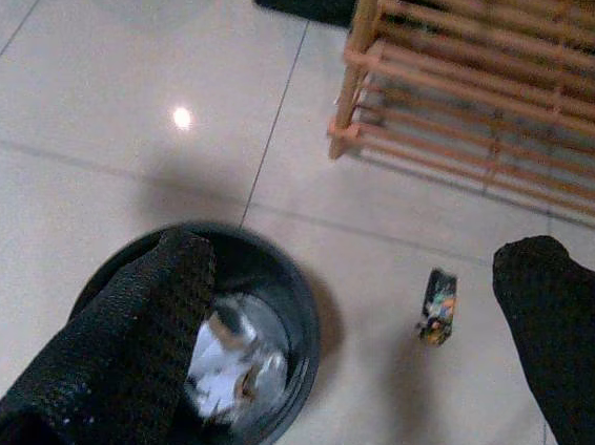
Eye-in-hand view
In the real world, how wide is the small dark wrapper at (439, 306)?
4.8 cm
What is the longest measurement of the small dark wrapper at (439, 306)?
11.6 cm
